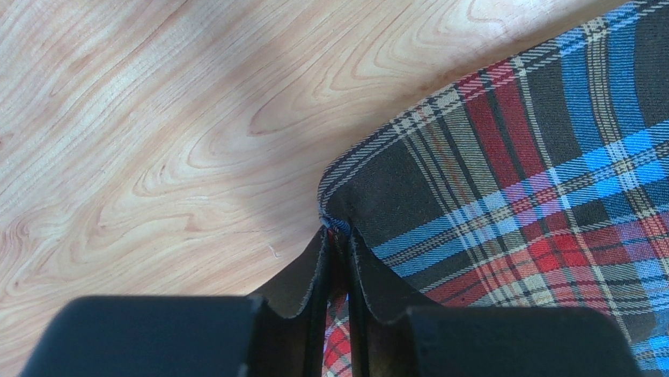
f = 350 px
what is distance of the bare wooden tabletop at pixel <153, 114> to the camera 13.5 centimeters
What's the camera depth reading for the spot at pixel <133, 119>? 13.7 centimeters
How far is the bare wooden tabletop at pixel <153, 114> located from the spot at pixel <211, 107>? 2.4 centimeters
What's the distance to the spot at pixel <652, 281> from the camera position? 14.1 centimeters
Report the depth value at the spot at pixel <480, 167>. 13.0 centimeters
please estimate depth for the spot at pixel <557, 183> 13.0 centimeters
